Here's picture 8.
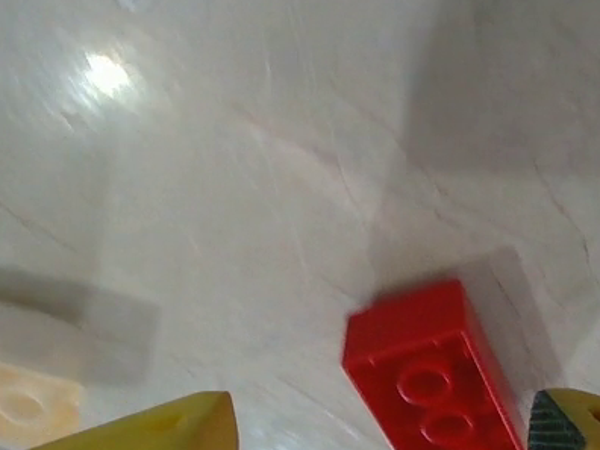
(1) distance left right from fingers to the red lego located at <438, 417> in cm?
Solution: 1.5 cm to the right
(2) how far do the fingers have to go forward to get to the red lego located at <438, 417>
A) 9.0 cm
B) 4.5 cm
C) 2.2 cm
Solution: B
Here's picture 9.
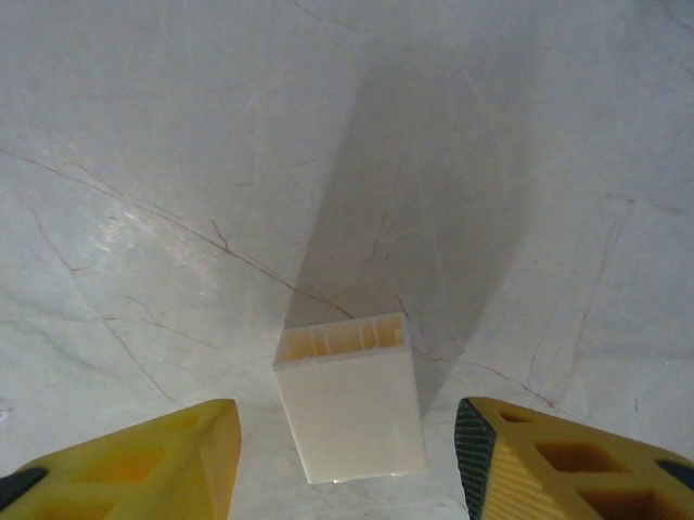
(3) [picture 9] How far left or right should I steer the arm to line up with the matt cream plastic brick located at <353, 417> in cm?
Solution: 0.1 cm to the right
